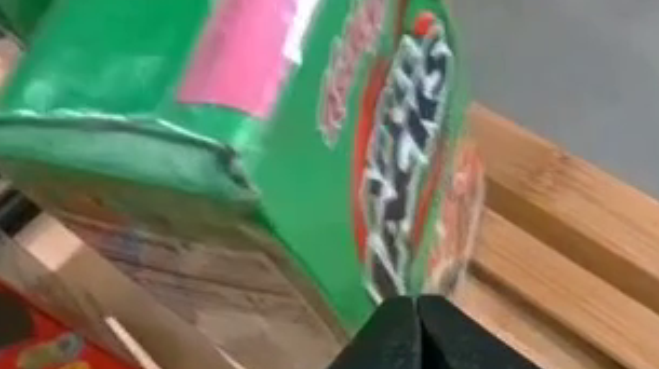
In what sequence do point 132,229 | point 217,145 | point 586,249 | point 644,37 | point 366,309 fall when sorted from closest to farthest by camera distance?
1. point 217,145
2. point 132,229
3. point 366,309
4. point 586,249
5. point 644,37

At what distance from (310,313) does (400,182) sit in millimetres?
32

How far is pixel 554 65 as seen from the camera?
1.511 metres

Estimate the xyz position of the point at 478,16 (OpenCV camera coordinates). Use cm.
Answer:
(35.1, -39.4, 164.1)

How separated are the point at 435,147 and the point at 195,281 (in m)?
0.059

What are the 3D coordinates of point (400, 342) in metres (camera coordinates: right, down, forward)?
(0.009, 0.019, 0.085)

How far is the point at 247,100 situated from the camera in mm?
80

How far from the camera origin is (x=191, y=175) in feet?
0.258

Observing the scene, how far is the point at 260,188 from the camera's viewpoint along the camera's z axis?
3.14 inches

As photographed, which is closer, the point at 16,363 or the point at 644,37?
the point at 16,363

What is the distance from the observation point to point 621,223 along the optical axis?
188mm

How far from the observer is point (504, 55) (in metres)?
1.562

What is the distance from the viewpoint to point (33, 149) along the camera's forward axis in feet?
0.282

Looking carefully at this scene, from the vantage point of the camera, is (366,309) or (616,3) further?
(616,3)

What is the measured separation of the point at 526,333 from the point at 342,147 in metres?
0.106

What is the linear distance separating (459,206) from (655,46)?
148.7 centimetres

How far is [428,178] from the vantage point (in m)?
0.144

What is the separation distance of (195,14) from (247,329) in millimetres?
63

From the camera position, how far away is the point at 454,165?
161 mm

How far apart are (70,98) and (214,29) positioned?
19mm

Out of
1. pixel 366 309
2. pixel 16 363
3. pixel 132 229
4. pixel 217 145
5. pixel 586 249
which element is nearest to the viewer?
pixel 217 145

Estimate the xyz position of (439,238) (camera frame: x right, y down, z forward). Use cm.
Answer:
(2.5, 1.2, 15.7)

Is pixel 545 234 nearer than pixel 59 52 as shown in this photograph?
No
